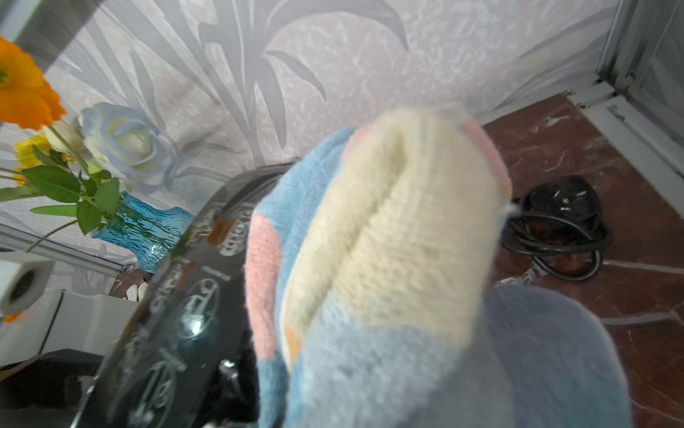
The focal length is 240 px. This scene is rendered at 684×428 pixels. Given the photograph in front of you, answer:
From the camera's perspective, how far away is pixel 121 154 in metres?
0.249

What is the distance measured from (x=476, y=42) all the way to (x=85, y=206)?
0.567 metres

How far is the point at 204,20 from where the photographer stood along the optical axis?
0.954ft

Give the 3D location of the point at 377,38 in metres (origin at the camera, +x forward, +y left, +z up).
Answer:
(0.311, -0.056, 0.214)

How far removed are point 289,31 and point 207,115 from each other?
183 millimetres

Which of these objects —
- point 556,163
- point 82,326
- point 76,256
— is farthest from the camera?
point 76,256

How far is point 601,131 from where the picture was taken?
0.921 ft

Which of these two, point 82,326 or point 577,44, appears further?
point 577,44

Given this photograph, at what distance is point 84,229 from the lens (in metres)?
0.321

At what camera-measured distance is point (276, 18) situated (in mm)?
292

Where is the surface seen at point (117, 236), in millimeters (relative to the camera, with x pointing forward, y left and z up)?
(402, 363, -32)

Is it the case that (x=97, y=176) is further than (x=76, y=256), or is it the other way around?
(x=76, y=256)

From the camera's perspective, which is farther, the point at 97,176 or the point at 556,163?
the point at 97,176

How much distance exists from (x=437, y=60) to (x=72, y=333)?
52.1 cm

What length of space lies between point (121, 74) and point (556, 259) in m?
0.577

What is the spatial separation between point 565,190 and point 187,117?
50.3 centimetres

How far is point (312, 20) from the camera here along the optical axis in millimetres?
295

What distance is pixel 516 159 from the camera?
0.312 metres

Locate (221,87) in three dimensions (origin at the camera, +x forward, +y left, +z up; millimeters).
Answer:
(354, 167, 176)

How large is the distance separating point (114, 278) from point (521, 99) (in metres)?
1.103

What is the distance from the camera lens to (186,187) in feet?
1.681

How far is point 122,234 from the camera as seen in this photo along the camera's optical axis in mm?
406

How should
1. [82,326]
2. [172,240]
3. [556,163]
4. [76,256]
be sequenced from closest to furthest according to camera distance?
[82,326], [556,163], [172,240], [76,256]
